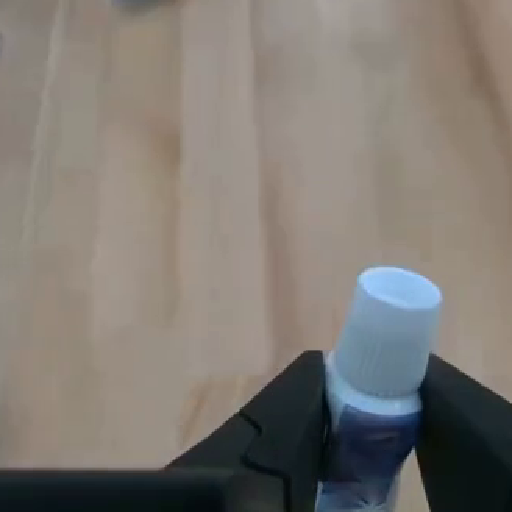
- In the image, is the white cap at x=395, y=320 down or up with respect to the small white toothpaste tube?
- Up.
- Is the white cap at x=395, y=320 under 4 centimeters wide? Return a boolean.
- True
